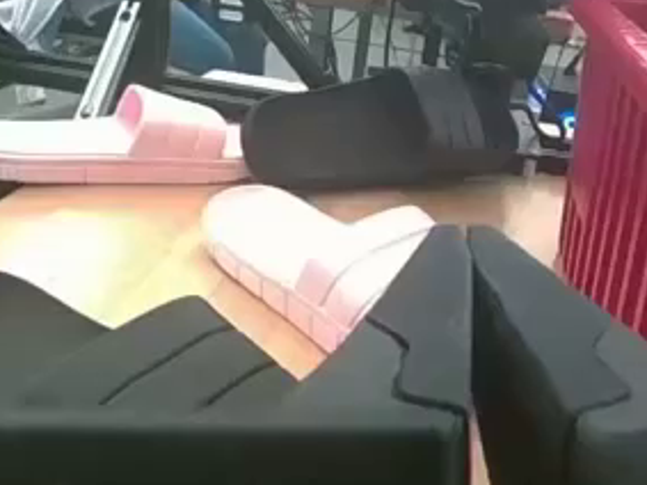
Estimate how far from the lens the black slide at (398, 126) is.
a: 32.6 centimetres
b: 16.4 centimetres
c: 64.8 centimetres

c

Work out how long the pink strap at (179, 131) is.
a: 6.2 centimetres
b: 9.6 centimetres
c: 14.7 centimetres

b

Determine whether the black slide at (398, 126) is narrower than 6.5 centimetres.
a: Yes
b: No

b

